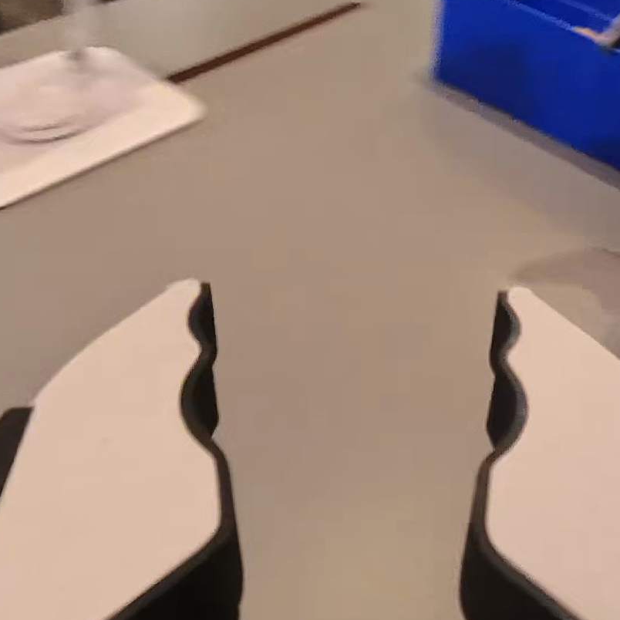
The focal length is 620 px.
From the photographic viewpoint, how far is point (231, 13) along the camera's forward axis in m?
0.721

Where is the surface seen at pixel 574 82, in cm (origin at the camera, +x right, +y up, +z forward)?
(24.3, 20.5, 54.9)

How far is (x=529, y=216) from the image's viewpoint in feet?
1.662

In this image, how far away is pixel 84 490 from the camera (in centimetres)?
7.9

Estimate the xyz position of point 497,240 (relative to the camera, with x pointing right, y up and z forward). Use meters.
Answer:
(0.153, 0.055, 0.483)

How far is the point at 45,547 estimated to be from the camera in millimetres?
72

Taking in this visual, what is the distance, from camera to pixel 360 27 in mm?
728

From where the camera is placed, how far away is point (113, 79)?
0.594m

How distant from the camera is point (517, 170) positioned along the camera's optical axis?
550mm

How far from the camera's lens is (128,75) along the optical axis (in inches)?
23.74

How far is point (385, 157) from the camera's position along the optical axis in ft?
1.801
